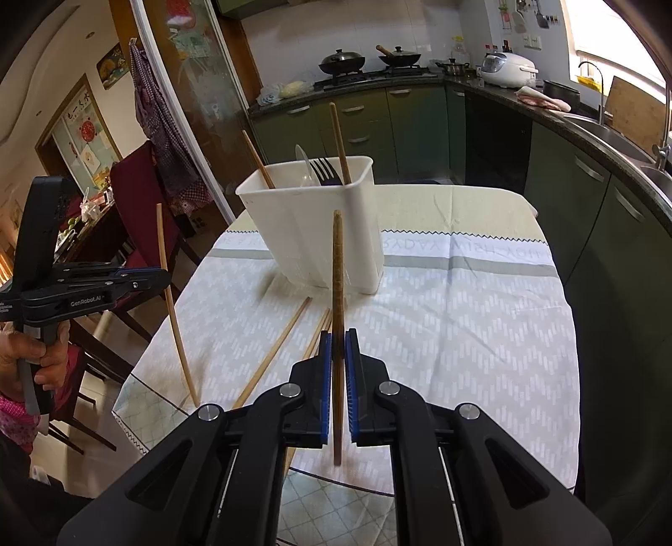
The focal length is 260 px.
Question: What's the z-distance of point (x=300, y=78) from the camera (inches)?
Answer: 63.1in.

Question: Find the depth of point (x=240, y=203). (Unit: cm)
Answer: 128.5cm.

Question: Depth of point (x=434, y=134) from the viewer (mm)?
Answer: 1472mm.

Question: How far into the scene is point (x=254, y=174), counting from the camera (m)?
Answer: 0.283m.

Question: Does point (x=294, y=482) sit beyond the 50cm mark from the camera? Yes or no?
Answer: No.

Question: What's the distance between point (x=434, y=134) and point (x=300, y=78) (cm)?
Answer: 113.9cm.

